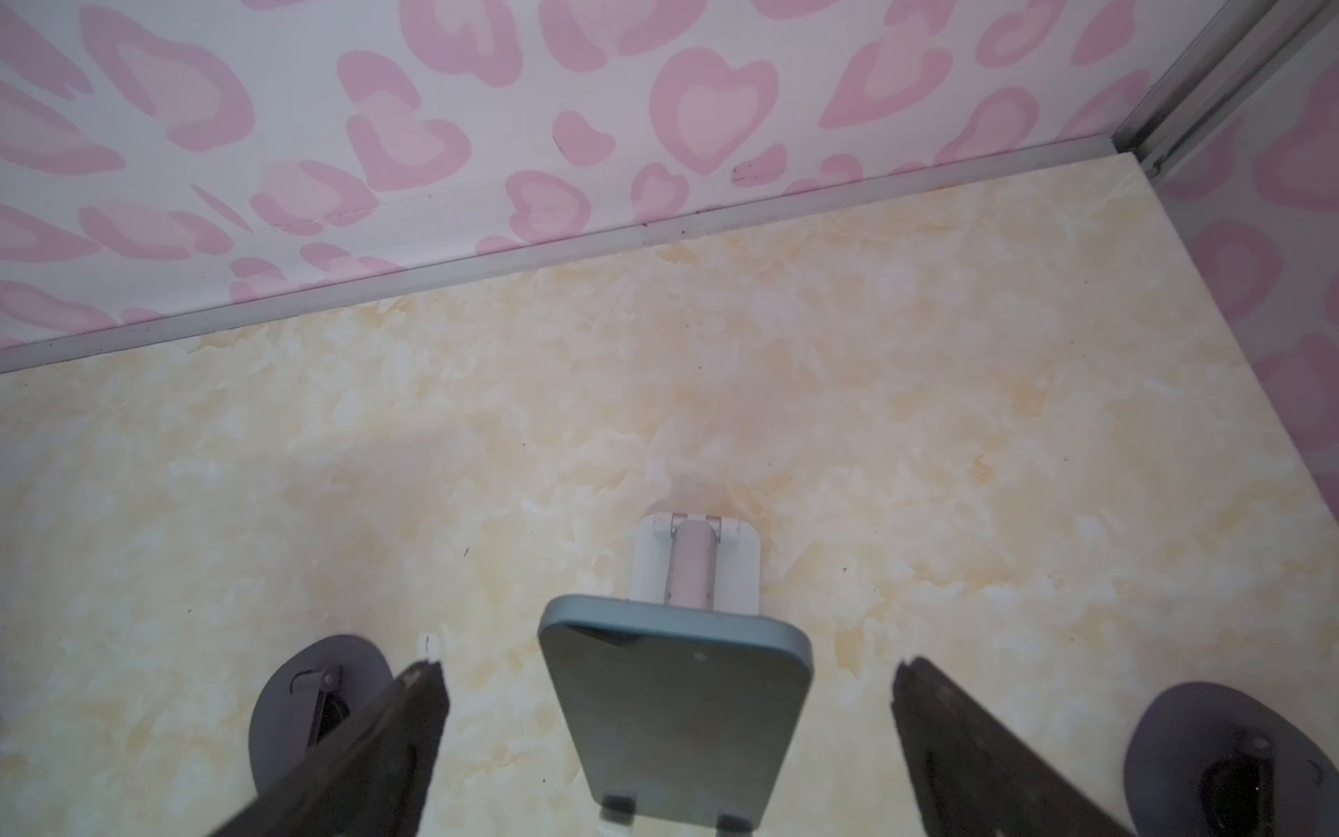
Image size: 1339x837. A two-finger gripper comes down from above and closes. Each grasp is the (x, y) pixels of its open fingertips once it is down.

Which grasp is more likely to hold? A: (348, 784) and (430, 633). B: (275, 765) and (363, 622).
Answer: B

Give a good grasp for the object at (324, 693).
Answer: [[320, 766], [321, 642]]

